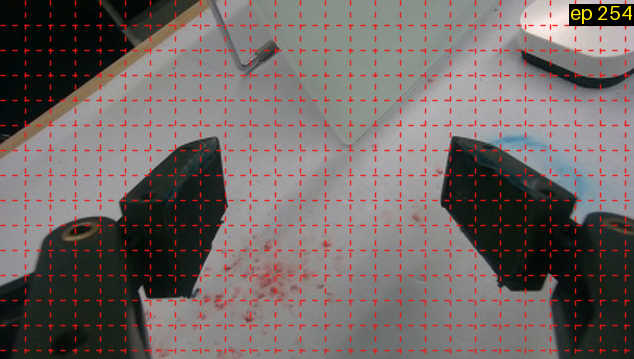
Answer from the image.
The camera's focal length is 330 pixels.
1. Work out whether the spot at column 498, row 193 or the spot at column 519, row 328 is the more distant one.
the spot at column 519, row 328
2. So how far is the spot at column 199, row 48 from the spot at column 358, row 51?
I get 22.0 cm.
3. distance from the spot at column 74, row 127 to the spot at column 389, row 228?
It comes to 32.7 cm.
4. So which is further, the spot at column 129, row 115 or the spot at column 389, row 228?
The spot at column 129, row 115 is the farther one.
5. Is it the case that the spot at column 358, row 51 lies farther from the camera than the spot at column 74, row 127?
No
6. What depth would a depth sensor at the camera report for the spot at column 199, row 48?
Approximately 33.3 cm.
